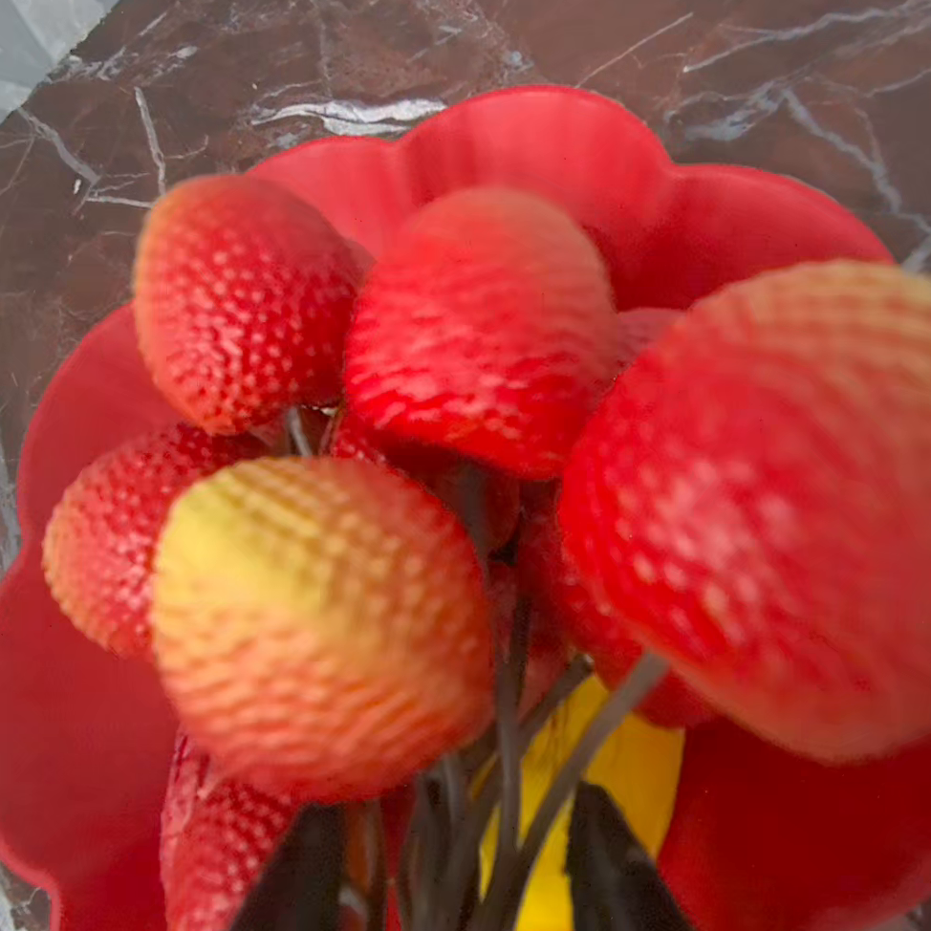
Operator: How far off is the red scalloped fruit bowl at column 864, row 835 from whoever took this picture? I need it in cm.
Robot: 11.5
Operator: Say the move that gets the fingers lined up with the red scalloped fruit bowl. I need it in cm. Count right and down as positive.
Robot: (7.6, 2.3)
